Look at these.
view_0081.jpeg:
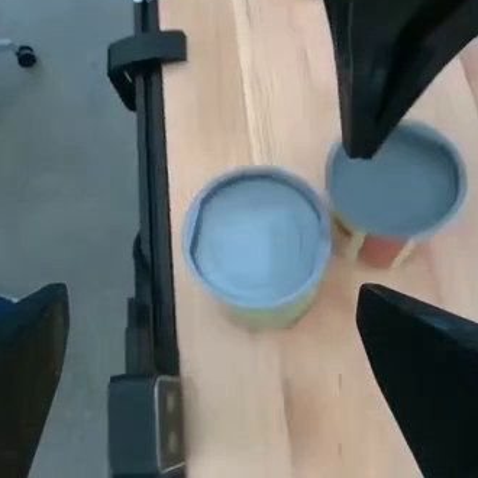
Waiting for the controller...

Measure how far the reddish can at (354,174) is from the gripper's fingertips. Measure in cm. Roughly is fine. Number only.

15

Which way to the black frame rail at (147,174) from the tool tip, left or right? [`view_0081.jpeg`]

left

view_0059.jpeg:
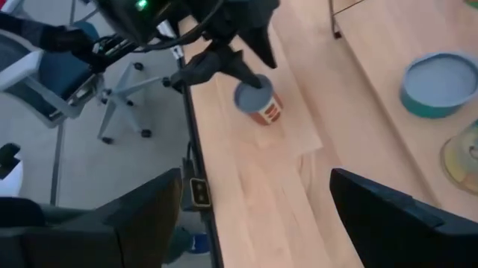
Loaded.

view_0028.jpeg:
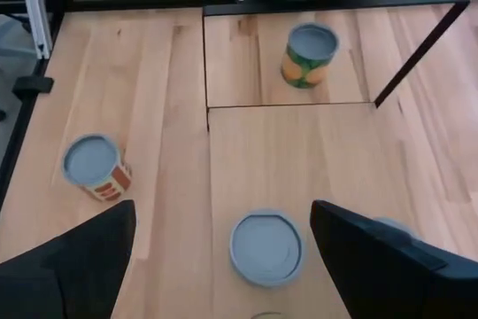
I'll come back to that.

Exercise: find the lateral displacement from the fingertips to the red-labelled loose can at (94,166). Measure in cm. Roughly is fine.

left: 13

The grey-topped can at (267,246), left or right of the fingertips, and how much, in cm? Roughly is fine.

right: 5

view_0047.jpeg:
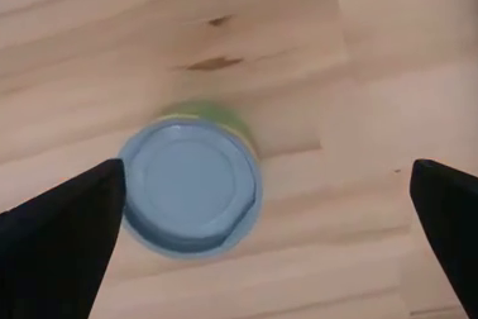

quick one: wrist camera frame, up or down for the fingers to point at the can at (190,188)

down

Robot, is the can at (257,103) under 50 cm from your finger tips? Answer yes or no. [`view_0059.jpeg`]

yes

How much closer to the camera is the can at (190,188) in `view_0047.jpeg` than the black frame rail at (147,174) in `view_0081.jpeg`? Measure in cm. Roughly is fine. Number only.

14

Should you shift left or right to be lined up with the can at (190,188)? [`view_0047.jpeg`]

left

